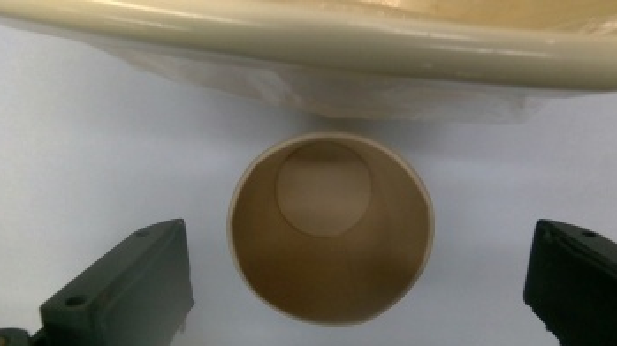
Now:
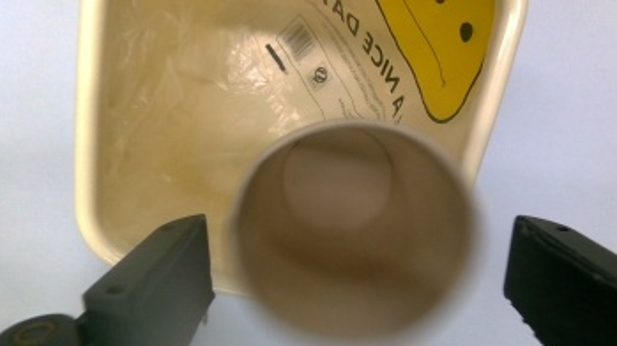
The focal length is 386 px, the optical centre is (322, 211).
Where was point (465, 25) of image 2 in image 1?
out of view
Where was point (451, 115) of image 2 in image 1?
out of view
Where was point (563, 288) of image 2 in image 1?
on the gripper
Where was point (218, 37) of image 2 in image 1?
out of view
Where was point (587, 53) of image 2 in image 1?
out of view
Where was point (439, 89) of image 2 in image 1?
out of view
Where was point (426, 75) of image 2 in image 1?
out of view
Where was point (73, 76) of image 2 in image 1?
out of view
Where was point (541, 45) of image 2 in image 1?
out of view
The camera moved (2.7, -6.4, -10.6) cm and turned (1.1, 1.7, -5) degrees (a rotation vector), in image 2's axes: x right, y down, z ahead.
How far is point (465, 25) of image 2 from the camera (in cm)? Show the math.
In image 1: out of view, so can't triangulate
Depth ≈ 16.8 cm
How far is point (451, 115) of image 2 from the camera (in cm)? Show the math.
In image 1: out of view, so can't triangulate
Depth ≈ 17.2 cm
